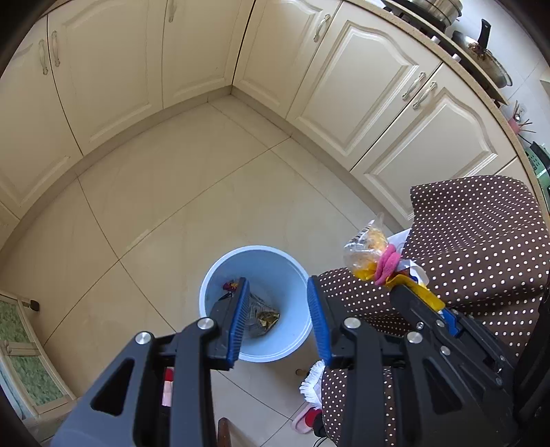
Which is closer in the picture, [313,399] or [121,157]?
[313,399]

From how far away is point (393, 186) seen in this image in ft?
2.621

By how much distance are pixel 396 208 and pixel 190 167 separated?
2.982 feet

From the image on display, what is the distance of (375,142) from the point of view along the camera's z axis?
0.730 metres

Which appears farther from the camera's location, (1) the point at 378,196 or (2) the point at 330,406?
(1) the point at 378,196

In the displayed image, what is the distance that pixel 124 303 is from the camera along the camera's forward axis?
510mm

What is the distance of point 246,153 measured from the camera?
89.4 centimetres

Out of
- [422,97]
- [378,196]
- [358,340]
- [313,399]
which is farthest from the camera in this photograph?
[378,196]

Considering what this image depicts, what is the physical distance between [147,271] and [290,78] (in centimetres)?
95.1

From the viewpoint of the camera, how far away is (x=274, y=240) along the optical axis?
2.496ft

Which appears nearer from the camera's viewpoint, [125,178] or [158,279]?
[158,279]

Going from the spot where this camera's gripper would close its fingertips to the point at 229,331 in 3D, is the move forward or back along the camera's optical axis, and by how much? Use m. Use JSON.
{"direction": "back", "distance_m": 0.055}

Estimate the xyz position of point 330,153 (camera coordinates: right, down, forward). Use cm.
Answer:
(25.0, -35.5, 91.2)

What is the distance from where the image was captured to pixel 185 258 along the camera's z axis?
63.8 cm

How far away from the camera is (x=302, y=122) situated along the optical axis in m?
0.898

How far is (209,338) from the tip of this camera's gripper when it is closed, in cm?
6.5

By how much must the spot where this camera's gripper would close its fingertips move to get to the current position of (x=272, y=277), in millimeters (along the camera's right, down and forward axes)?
(-11, 89, 409)

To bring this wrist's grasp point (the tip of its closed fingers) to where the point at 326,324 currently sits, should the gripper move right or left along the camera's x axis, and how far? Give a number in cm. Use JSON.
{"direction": "right", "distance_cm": 2.0}

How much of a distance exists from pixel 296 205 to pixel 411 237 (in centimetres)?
54.4

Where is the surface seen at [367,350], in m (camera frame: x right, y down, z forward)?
(0.032, 0.042, 0.060)

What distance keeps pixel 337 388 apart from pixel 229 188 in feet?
2.405

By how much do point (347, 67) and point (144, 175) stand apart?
0.888m

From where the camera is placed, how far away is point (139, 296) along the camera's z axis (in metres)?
0.537

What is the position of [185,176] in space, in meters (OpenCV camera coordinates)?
(-0.361, -0.210, 0.758)

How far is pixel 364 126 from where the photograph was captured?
2.344 ft

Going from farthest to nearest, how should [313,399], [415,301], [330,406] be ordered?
[313,399] > [330,406] > [415,301]

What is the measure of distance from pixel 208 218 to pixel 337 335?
0.704 meters
